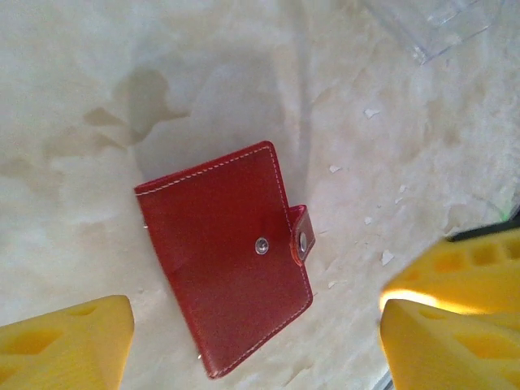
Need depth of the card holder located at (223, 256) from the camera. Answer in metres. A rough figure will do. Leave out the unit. 0.16
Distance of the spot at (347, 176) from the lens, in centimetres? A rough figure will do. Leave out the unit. 22
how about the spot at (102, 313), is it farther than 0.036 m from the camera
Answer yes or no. yes
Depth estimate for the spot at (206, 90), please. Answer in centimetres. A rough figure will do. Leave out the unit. 16
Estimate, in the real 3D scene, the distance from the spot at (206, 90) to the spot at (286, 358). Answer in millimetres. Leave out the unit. 173
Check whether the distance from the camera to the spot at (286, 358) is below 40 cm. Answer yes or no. yes
